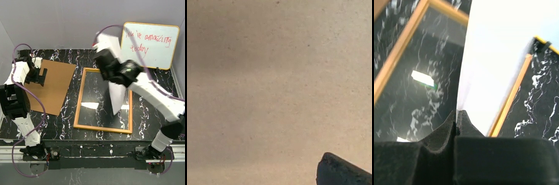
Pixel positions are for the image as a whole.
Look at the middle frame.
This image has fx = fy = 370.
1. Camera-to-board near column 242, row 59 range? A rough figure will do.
Looks like 20 cm.
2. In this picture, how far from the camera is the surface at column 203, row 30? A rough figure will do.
About 19 cm.
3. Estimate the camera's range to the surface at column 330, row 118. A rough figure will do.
22 cm.
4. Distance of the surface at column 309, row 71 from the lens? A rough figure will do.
About 20 cm from the camera.
